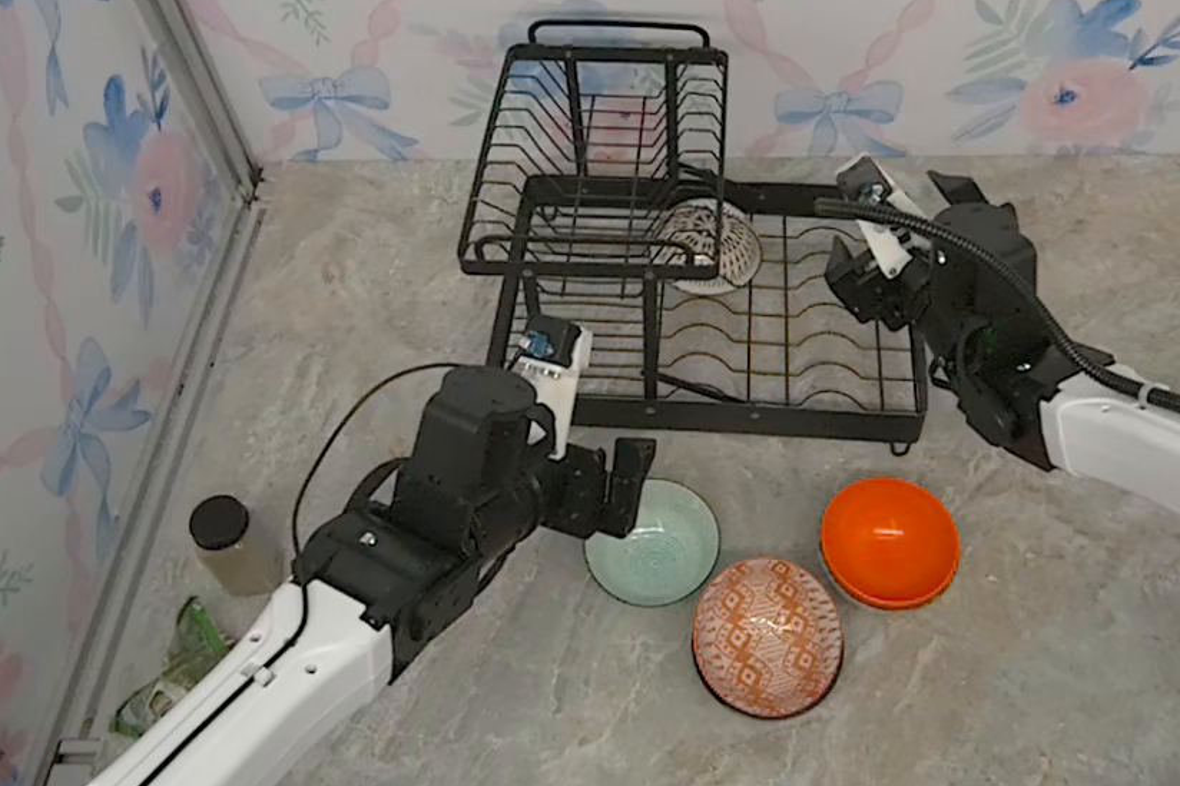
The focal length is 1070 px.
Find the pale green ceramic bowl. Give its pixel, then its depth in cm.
(672, 553), 92.3 cm
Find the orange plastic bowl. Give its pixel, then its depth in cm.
(891, 546), 89.5 cm
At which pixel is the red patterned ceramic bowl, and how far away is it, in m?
(766, 633), 0.867 m
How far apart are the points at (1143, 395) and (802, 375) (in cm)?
45.3
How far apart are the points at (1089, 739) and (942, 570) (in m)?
0.169
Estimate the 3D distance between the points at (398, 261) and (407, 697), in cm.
47.0
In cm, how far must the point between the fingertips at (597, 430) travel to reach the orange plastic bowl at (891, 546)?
27.2
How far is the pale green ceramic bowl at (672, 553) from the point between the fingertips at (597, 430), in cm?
16.6
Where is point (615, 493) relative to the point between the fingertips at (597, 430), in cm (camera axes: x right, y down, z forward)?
2.0, 3.1, -8.9
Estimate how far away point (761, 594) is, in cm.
86.7
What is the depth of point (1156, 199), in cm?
121.2
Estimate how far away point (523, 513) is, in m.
0.673
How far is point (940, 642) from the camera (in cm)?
89.2
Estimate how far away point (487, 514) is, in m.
0.644
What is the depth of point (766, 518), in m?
0.965
